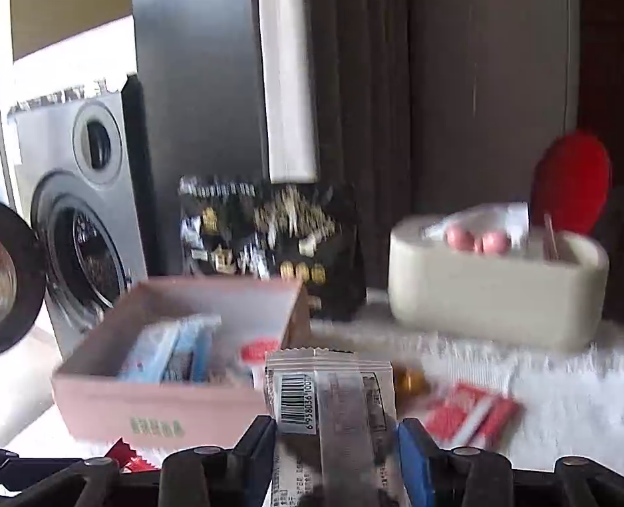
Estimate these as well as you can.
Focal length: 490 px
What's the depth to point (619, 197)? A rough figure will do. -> 102 cm
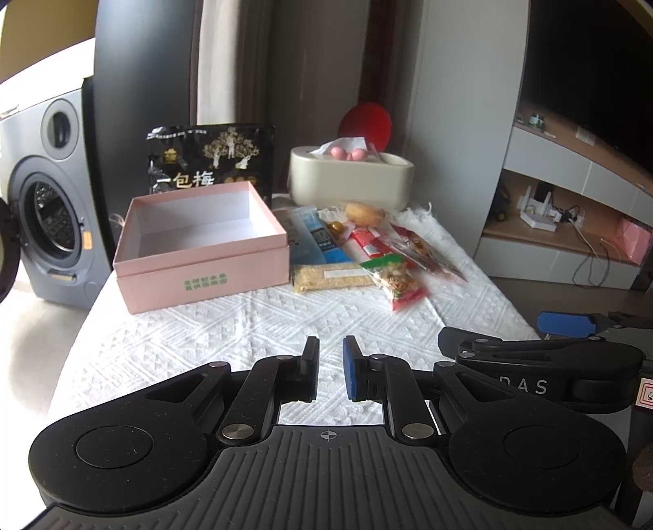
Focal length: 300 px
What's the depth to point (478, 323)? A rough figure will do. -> 35 cm
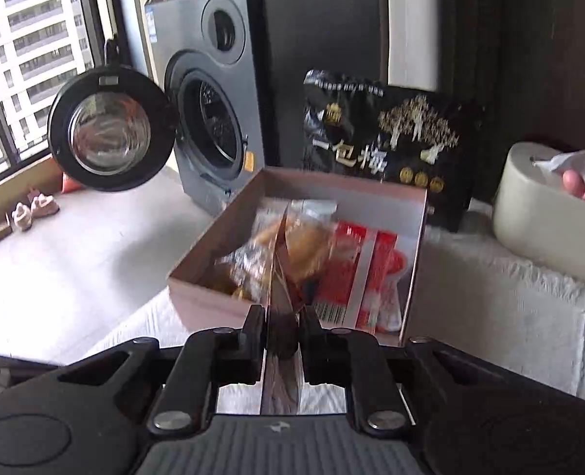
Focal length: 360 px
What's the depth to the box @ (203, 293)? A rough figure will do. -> 28 cm
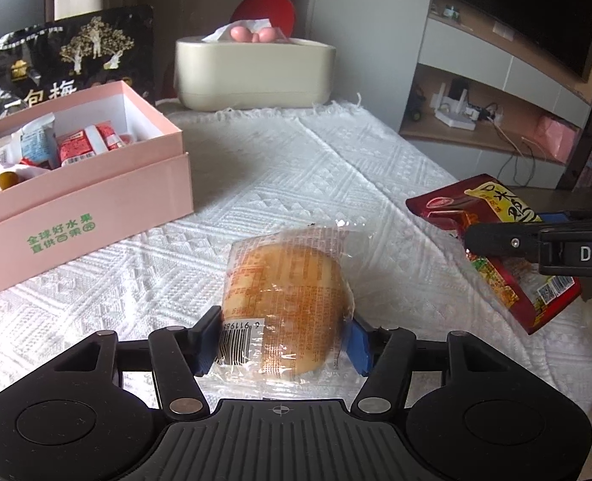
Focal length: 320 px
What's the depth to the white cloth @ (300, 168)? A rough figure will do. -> 31 cm
